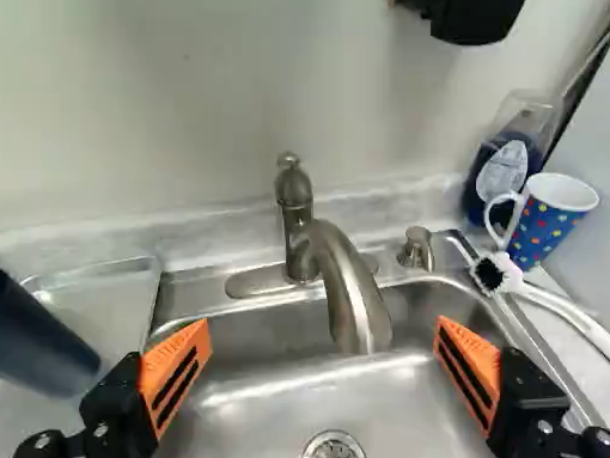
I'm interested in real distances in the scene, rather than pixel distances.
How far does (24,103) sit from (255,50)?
0.28 m

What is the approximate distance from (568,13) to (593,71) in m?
0.09

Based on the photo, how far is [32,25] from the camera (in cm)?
32.3

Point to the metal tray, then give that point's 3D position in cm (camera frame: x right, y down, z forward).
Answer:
(105, 299), at (-32.3, 11.6, 47.0)

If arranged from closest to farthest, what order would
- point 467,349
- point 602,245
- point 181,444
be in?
1. point 467,349
2. point 602,245
3. point 181,444

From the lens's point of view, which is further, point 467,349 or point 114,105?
point 114,105

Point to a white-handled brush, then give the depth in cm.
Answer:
(596, 335), 35.4 cm

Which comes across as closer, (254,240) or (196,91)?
(196,91)

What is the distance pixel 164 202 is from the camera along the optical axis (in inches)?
18.96

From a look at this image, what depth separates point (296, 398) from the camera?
1.698ft

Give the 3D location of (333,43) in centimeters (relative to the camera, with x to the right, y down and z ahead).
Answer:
(3.5, -22.6, 37.3)

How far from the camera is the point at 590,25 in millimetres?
402

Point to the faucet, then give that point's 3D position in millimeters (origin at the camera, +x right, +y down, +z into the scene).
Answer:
[351,289], at (37, 49, 222)

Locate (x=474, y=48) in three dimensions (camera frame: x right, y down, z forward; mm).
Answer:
(230, -243, 399)

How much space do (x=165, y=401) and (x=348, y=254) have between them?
161 mm

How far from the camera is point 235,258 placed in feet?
1.73

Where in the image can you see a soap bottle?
(508, 169)

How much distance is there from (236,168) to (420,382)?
0.52 meters

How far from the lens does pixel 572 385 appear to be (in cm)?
32.3

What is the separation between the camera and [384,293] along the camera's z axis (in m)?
0.48

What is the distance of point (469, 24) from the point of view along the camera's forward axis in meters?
0.29
